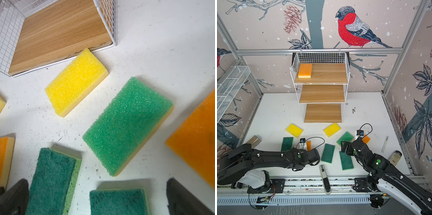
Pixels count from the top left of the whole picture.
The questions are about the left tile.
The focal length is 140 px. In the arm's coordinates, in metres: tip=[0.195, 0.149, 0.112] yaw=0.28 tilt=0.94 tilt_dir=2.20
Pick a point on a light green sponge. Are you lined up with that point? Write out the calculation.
Light green sponge: pixel (127, 125)
Where the gripper would land if lowered vertically: (130, 176)
Offset right in the image ≈ 0.006 m (measured in the arm's xy plane; from this camera angle, the point appears left of the landing spot)
Offset up in the image ≈ 0.059 m
Image right, in the arm's axes = (cos(yaw), sin(yaw)) = (cos(0.28), sin(0.28)) = (0.961, 0.276)
Image up, in the arm's axes = (-sin(yaw), cos(yaw)) = (-0.276, 0.961)
Move = offset right × image right + offset up × image up = 0.006 × (0.961, 0.276) + 0.059 × (-0.276, 0.961) = (-0.011, 0.058) m
Goal = tip + move = (0.195, 0.149) + (-0.011, 0.058) = (0.184, 0.207) m
Length of the move = √((-0.011)² + 0.058²) = 0.059 m
Lined up (within 0.02 m)? 0.059 ≥ 0.02, so no
